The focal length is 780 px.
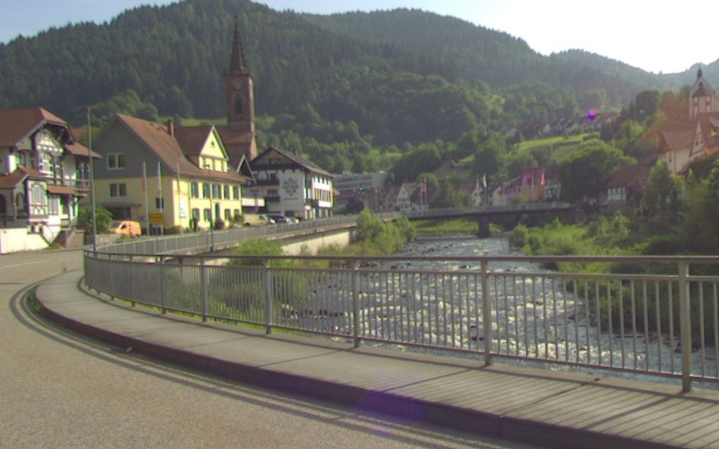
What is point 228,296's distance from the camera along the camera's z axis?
1342cm

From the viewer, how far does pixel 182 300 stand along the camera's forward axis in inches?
606

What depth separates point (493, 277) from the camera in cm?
838

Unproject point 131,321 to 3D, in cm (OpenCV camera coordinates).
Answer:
(-441, 187, 1587)

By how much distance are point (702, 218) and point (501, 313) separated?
51615mm

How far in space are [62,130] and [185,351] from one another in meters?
60.5

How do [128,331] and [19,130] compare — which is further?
[19,130]

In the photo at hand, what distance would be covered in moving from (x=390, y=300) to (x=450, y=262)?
1.15 metres

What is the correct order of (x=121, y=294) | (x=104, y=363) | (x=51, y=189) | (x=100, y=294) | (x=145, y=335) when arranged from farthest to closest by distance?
(x=51, y=189), (x=100, y=294), (x=121, y=294), (x=145, y=335), (x=104, y=363)

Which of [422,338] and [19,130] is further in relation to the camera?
[19,130]

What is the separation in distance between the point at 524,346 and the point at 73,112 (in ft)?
84.1

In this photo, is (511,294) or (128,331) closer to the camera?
(511,294)

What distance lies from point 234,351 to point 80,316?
788 centimetres

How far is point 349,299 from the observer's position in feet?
34.7

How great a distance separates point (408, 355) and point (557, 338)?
235 cm

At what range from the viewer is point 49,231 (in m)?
65.3

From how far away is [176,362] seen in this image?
11268mm

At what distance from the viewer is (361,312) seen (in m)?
10.6

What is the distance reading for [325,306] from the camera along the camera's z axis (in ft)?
35.9

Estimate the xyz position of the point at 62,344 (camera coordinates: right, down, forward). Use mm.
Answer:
(-5164, 2065, 14419)

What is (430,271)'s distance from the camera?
936cm

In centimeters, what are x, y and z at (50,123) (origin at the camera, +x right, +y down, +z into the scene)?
(-2418, -779, 6521)

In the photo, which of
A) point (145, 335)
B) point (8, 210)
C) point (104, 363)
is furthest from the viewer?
point (8, 210)
